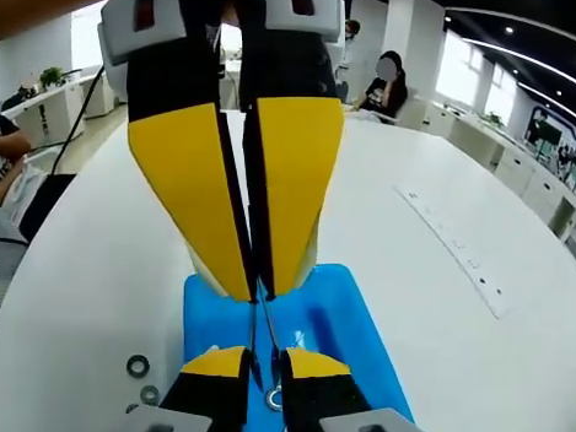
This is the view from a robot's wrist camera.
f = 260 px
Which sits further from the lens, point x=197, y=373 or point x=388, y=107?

point x=388, y=107

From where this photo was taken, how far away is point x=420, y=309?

9.1 inches

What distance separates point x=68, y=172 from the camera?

67.9 inches

